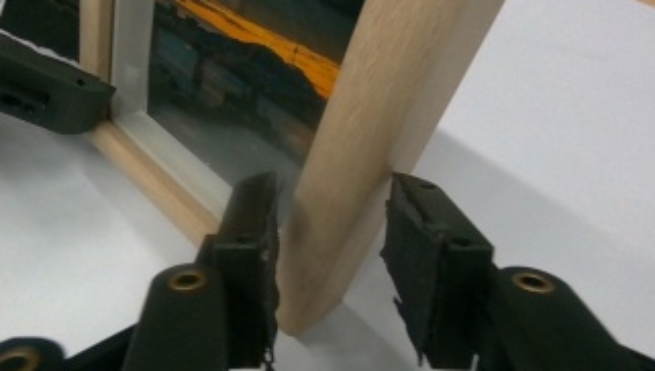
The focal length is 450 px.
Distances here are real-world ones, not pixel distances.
Q1. Please determine how far apart the point at x=166, y=135 and the point at x=429, y=68 are.
A1. 4.4 inches

Q2. depth from camera for the point at x=166, y=135
A2. 6.4 inches

Q3. I want to know how far the point at x=252, y=237 is from the point at x=182, y=164.
A3. 3.7 inches

